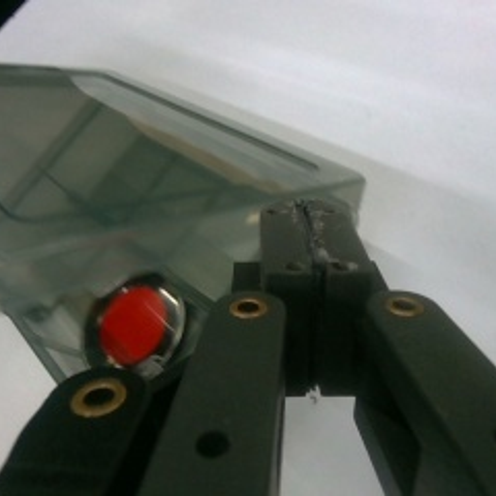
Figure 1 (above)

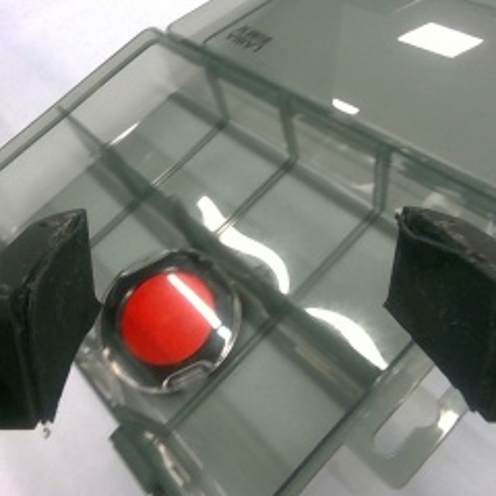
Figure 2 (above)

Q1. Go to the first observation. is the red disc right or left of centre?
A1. left

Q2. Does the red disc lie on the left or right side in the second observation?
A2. left

